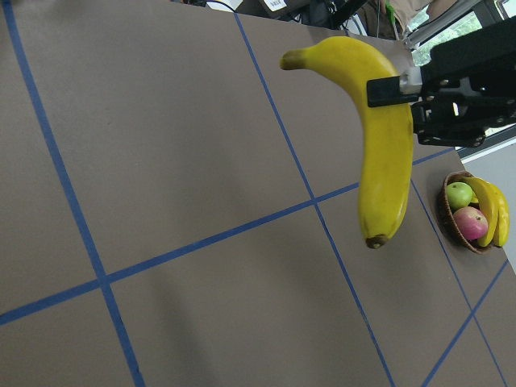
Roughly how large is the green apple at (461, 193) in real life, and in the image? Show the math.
Real size ≈ 6.5 cm
Edge pixels: (447, 198), (472, 190)
Apparent size = √((472 - 447)² + (198 - 190)²) = 26 px
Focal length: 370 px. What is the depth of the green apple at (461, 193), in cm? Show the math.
Depth = focal length × real size / apparent size = 370 × 6.5 / 26 = 92.5 cm
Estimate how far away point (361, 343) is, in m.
0.631
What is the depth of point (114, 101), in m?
0.493
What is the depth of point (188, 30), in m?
0.629
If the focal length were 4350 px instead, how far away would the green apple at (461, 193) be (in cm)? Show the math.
Depth = focal length × real size / apparent size = 4350 × 6.5 / 26 = 1087.5 cm
